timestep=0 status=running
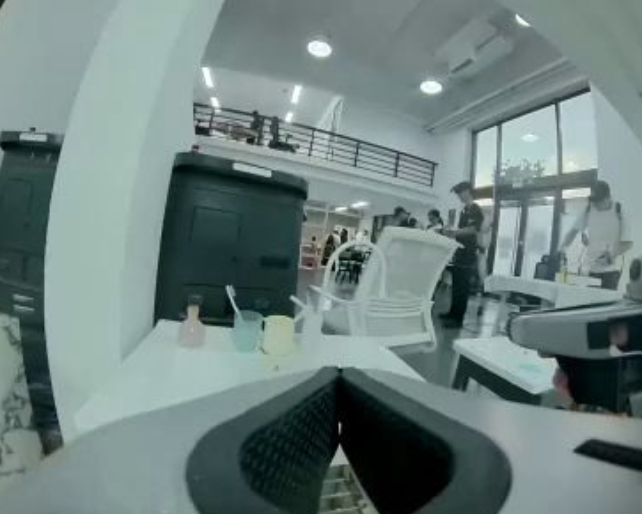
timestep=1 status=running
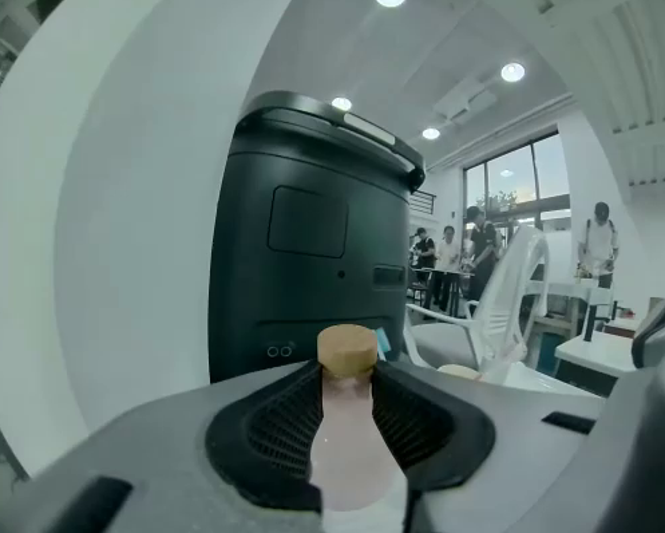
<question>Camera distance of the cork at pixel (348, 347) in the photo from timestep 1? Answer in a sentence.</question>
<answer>The depth of the cork at pixel (348, 347) in the photo from timestep 1 is 10 centimeters.</answer>
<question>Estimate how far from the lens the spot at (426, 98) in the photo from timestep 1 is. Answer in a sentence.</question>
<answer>The spot at (426, 98) in the photo from timestep 1 has a depth from the camera of 388 centimeters.</answer>
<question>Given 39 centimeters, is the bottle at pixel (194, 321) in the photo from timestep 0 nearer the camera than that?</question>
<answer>no</answer>
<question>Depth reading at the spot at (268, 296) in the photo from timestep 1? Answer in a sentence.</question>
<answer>Looking through the camera, the spot at (268, 296) in the photo from timestep 1 is about 36 centimeters away.</answer>
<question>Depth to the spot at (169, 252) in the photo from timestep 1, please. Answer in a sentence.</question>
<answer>In camera coordinates, the spot at (169, 252) in the photo from timestep 1 has a depth of 17 centimeters.</answer>
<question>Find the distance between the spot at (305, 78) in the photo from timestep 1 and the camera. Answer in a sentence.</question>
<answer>Relative to the camera, the spot at (305, 78) in the photo from timestep 1 sits at a depth of 362 centimeters.</answer>
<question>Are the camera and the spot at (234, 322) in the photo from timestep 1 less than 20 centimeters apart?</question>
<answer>no</answer>
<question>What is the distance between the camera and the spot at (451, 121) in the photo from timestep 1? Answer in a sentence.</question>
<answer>The spot at (451, 121) in the photo from timestep 1 appears at a camera distance of 419 centimeters.</answer>
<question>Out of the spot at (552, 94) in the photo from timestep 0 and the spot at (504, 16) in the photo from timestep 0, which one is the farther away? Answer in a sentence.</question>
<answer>As for the spot at (552, 94) in the photo from timestep 0 and the spot at (504, 16) in the photo from timestep 0, the farther away is the spot at (552, 94) in the photo from timestep 0.</answer>
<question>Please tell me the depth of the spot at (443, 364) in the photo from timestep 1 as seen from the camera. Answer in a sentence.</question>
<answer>The spot at (443, 364) in the photo from timestep 1 is at a depth of 62 centimeters.</answer>
